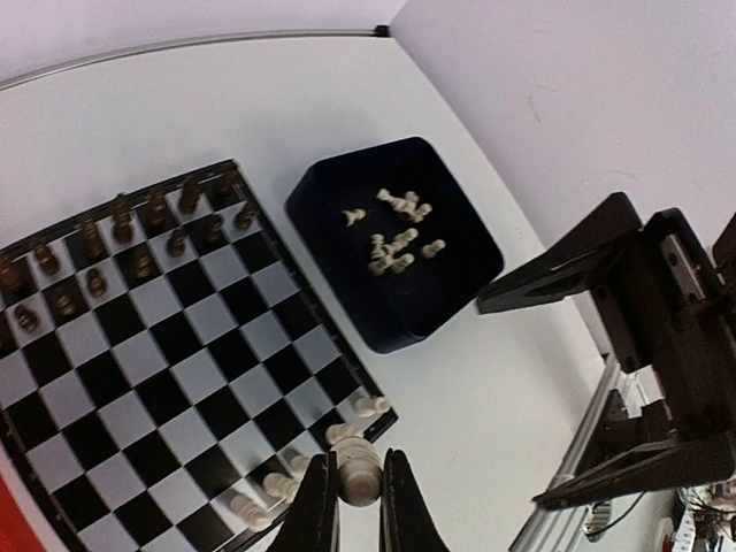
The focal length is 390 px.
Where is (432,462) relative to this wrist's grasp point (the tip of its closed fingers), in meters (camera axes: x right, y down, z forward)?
(0.075, 0.136, 0.254)

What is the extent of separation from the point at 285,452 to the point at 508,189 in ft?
1.803

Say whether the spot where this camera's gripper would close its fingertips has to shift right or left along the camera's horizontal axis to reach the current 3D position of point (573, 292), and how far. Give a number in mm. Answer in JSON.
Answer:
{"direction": "right", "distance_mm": 110}

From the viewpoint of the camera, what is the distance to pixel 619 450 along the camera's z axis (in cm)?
44.3

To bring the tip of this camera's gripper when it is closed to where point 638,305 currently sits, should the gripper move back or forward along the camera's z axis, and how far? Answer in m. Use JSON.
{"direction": "forward", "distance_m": 0.062}

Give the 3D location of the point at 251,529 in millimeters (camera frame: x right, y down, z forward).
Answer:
(-76, 187, 233)

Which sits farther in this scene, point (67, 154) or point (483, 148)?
point (483, 148)

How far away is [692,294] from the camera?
0.400 ft

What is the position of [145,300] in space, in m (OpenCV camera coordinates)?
(-0.157, 0.023, 0.260)

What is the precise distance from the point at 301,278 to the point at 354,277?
4.6cm

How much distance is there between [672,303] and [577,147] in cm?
48.1

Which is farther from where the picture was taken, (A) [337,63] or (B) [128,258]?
(A) [337,63]

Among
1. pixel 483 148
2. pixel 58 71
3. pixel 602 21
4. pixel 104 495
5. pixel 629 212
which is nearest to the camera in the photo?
pixel 629 212

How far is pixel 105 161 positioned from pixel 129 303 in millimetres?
142

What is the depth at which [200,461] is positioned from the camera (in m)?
0.237

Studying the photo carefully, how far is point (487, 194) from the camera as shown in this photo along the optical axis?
56.7 cm

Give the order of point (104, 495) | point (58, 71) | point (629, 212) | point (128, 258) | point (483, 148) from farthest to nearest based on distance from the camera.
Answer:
point (483, 148) > point (58, 71) > point (128, 258) > point (104, 495) > point (629, 212)

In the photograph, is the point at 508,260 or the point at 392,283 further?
the point at 508,260

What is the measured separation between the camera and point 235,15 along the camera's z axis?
43.1 cm

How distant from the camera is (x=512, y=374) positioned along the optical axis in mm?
448

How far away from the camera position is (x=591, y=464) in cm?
44.4

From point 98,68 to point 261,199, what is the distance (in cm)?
24.3

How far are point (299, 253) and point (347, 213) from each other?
0.222 ft

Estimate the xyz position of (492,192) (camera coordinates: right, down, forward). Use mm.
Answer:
(212, -121, 579)

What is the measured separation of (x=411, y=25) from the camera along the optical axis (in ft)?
2.032

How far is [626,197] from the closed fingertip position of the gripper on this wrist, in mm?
148

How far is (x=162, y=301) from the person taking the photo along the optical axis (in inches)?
10.53
